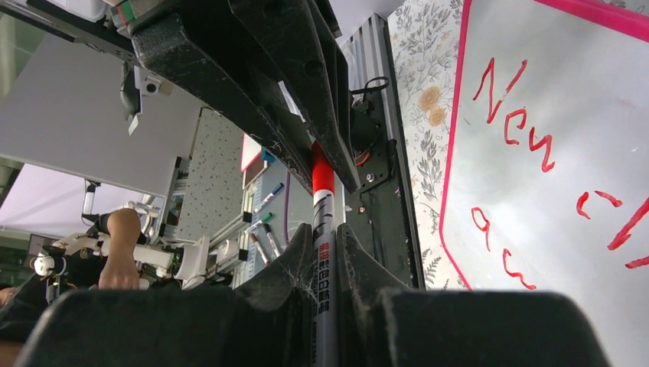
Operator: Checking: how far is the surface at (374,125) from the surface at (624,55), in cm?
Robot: 45.0 centimeters
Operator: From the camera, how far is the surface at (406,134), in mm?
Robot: 522 millimeters
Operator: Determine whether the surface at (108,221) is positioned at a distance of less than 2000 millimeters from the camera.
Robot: Yes
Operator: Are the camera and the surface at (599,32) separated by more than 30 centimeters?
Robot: No
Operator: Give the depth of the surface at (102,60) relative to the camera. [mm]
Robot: 2244 millimeters
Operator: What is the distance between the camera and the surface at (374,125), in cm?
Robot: 57.1 centimeters
